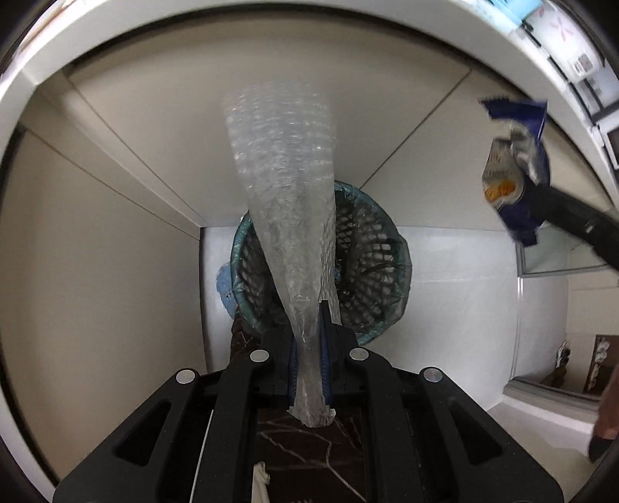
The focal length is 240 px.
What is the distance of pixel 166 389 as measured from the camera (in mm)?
54

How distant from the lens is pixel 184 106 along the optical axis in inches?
7.64

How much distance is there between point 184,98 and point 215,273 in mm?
682

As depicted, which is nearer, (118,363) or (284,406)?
(284,406)

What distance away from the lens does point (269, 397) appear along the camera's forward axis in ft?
0.210

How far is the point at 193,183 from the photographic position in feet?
1.307

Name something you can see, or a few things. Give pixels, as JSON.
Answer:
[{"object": "mesh trash bin", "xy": [368, 266]}]

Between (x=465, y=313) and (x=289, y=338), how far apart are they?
118.7 cm

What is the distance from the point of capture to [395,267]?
378mm

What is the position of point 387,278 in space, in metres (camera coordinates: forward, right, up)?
(0.389, 0.135, -0.041)

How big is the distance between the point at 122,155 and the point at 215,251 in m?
0.567

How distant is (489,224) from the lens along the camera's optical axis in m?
0.803

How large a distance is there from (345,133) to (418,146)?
0.117 m

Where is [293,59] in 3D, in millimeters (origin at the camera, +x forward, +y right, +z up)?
(154, -12, 168)

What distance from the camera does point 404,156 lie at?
0.333 metres

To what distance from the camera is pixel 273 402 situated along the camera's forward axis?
0.064 m

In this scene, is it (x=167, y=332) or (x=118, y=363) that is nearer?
(x=118, y=363)

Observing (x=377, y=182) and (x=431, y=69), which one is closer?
(x=431, y=69)
